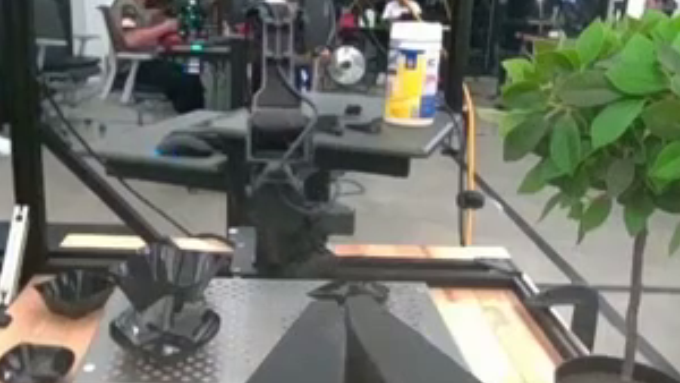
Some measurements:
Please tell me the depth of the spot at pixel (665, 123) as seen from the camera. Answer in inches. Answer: About 20 in
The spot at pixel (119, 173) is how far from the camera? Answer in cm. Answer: About 145 cm
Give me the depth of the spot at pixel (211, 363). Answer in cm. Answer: About 58 cm
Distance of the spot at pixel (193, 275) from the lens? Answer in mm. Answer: About 663 mm
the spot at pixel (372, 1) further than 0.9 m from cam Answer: Yes
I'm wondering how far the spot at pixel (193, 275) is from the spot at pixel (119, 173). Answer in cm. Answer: About 86 cm
